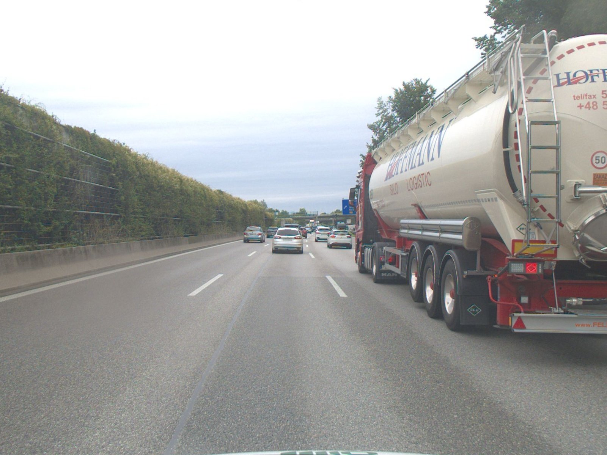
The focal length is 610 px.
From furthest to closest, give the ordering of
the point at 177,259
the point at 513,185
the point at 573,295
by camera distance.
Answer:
the point at 177,259
the point at 513,185
the point at 573,295

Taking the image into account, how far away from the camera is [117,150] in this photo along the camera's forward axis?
84.2ft

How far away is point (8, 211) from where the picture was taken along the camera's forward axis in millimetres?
15703

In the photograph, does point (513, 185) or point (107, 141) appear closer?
point (513, 185)

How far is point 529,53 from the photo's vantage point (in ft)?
22.2

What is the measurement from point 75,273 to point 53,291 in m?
3.93

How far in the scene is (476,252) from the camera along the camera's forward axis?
9.97 metres

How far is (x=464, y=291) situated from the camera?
876cm

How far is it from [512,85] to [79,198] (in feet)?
53.3

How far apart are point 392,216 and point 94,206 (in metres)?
11.8

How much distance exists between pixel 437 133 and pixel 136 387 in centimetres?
840

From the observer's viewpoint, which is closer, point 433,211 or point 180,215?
point 433,211

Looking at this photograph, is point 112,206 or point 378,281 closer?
point 378,281

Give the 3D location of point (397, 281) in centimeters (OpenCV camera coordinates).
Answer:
(241, 134, 1586)

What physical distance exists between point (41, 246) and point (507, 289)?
1390 centimetres

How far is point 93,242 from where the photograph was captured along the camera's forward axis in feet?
68.0

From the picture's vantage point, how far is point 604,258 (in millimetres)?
6601

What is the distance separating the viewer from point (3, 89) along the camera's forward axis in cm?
1591

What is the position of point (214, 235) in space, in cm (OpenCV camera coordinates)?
(-738, 61, 5049)

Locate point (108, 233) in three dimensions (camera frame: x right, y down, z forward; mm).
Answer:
(-7024, 210, 21972)

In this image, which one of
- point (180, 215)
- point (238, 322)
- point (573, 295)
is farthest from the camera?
point (180, 215)

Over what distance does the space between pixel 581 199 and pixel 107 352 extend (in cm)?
562

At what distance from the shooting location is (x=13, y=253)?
15114 mm
